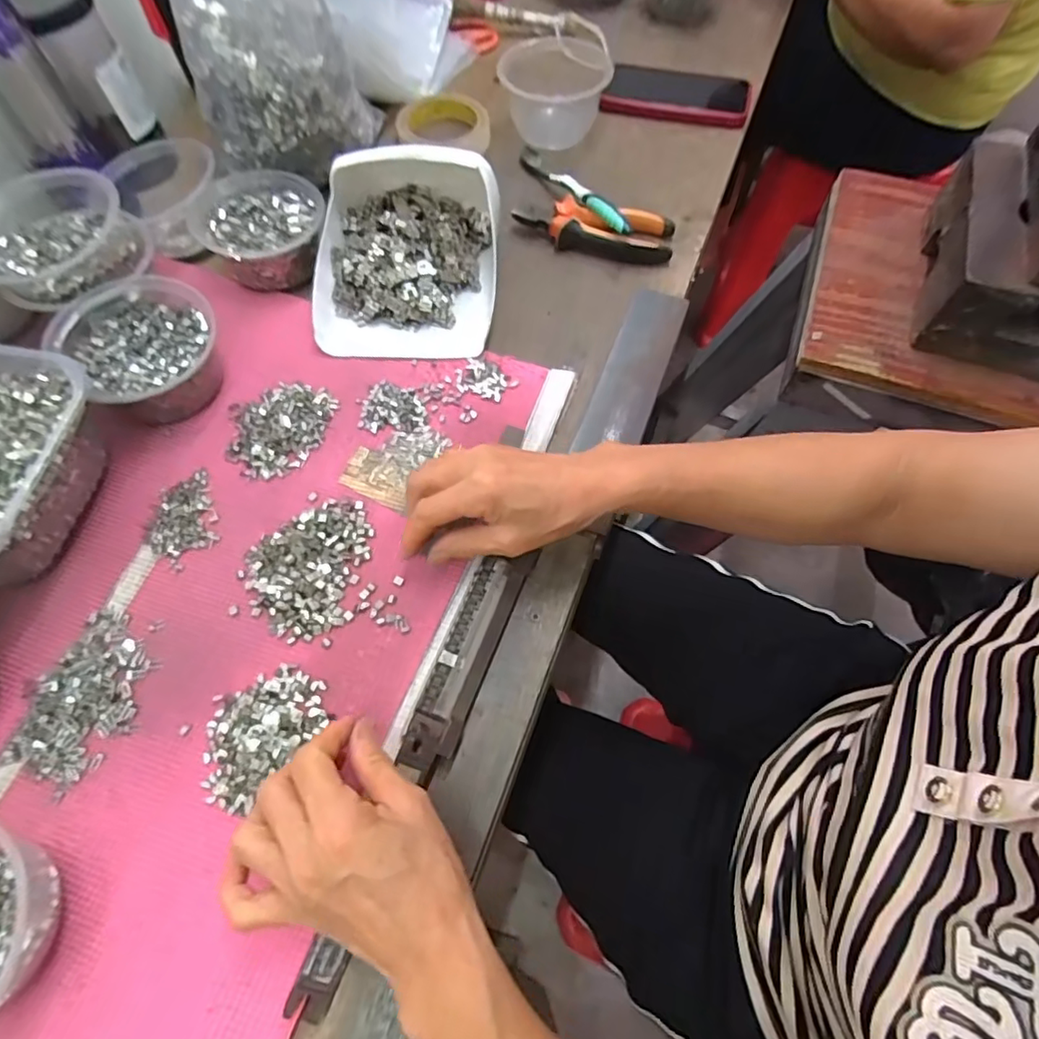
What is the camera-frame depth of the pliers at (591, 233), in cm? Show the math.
Opposite edges: (510, 214), (670, 244)
Real span across the line of sight ≈ 15.6 cm
Span in pixels = √((670 - 510)² + (244 - 214)²) = 163 px
Focal length ≈ 580 px
Distance from the camera = focal length × real span / span in pixels = 580 × 15.6 / 163 = 55.5 cm
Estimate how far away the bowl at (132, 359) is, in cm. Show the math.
Opposite edges: (42, 347), (217, 348)
Real span across the line of sight ≈ 13.8 cm
Span in pixels = √((217 - 42)² + (348 - 347)²) = 175 px
Distance from the camera = focal length × real span / span in pixels = 580 × 13.8 / 175 = 45.7 cm
